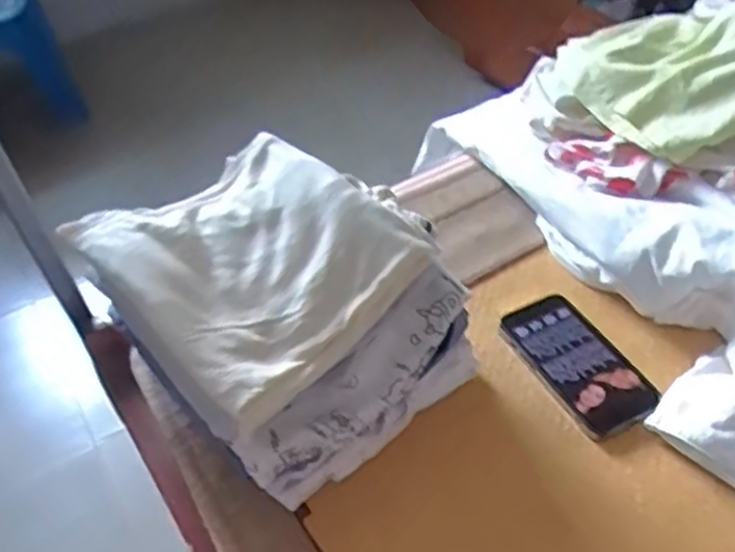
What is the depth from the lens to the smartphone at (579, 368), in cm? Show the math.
Edge pixels: (519, 308), (633, 424)
True size across the line of sight ~ 14.5 cm
Apparent size = sqrt((633 - 519)**2 + (424 - 308)**2) = 163 px
Focal length ~ 740 px
Depth = focal length * true size / apparent size = 740 * 14.5 / 163 = 65.8 cm
